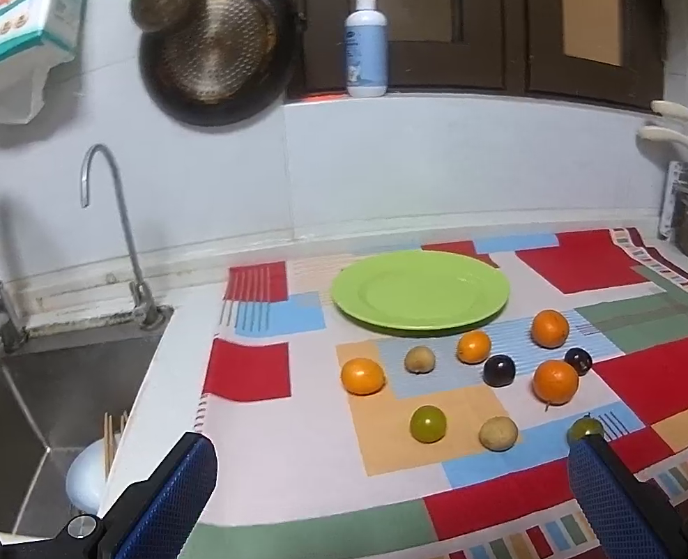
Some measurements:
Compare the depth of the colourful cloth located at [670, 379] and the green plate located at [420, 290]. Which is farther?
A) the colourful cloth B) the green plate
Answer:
B)
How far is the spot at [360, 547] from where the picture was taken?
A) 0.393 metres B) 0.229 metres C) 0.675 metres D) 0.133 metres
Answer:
B)
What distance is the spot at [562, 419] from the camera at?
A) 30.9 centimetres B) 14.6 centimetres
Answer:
A)
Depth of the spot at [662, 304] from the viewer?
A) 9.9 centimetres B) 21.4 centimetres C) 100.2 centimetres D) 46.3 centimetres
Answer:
D)
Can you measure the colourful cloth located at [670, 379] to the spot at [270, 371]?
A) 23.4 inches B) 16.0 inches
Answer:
B)
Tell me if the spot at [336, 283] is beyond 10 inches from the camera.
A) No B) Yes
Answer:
B)
